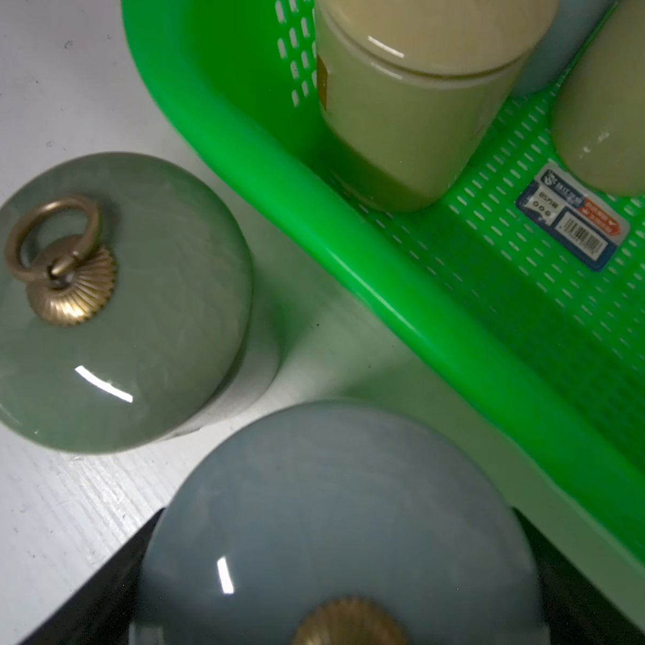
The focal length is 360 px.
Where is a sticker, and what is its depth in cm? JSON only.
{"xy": [572, 214], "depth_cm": 19.4}
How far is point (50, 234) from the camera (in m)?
0.092
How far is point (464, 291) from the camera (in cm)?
18.6
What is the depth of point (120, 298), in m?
0.090
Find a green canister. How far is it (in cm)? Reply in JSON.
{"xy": [102, 313], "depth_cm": 9.0}
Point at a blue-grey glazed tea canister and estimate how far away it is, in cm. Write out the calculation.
Position in the image: (342, 502)
Endpoints: (157, 522), (518, 522)
Size in pixels = 518 - 157 = 361 px
Physical size ~ 7.3 cm
Depth = focal length * physical size / size in pixels = 360 * 7.3 / 361 = 7.3 cm
